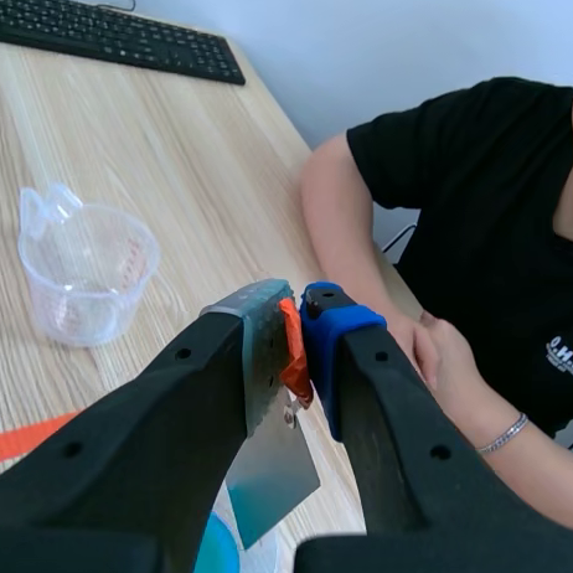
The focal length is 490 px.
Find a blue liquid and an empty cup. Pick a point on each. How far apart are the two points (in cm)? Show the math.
Blue liquid: pixel (215, 558), depth ≈ 31.9 cm
Empty cup: pixel (82, 268), depth ≈ 42.8 cm
Difference across the image ≈ 24.6 cm
Depth difference = 42.8 − 31.9 = 10.9 cm
Distance = √(difference across the image² + depth difference²) = √(24.6² + 10.9²) = 26.9 cm
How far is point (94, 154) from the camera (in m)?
0.538
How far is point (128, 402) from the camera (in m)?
0.072
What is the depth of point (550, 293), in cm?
54.8
